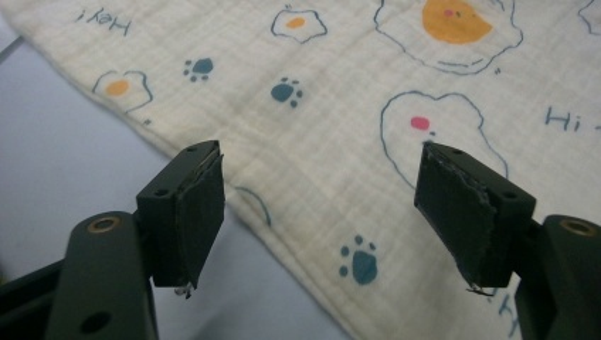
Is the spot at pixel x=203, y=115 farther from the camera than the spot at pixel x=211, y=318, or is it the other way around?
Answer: the spot at pixel x=203, y=115
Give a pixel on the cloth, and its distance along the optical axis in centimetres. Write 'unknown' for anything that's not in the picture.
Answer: x=333, y=106, 14.8 cm
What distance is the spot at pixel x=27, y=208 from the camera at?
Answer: 12.1 cm
